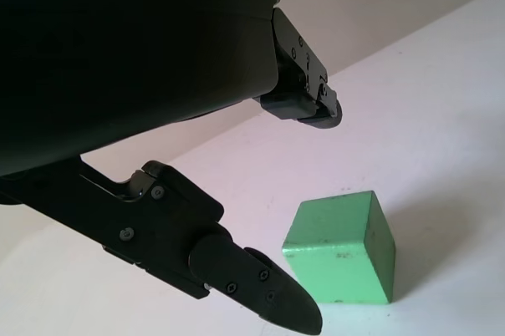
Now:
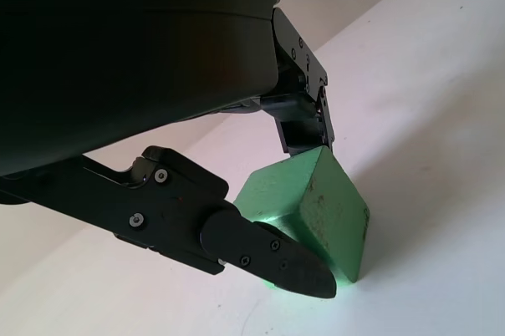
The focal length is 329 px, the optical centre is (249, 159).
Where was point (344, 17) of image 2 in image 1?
[376, 48]
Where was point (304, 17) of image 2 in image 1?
[339, 41]
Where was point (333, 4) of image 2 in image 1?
[368, 34]
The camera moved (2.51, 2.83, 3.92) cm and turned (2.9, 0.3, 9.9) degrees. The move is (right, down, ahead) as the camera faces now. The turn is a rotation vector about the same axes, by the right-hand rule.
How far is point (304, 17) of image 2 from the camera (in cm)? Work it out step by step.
In image 1: (339, 41)
Lens distortion: small
Without the rotation = (339, 41) rotated by (-2.9, -0.3, -9.9) degrees = (316, 46)
Shift in y = 46 - 17 = 29 px
Pixels from centre = 46 - 159 = -113 px
Depth = (focal length * move down - pixels from centre * move ahead) / shift = (329 * 2.83 - (-113) * 3.92) / 29 = (931.07 - (-442.96)) / 29 = 1374.03 / 29 = 47.4 cm
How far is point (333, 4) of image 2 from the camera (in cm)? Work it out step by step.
In image 1: (368, 34)
Lens distortion: small
Without the rotation = (368, 34) rotated by (-2.9, -0.3, -9.9) degrees = (342, 35)
Shift in y = 35 - 4 = 31 px
Pixels from centre = 35 - 159 = -124 px
Depth = (focal length * move down - pixels from centre * move ahead) / shift = (329 * 2.83 - (-124) * 3.92) / 31 = (931.07 - (-486.08)) / 31 = 1417.15 / 31 = 45.7 cm
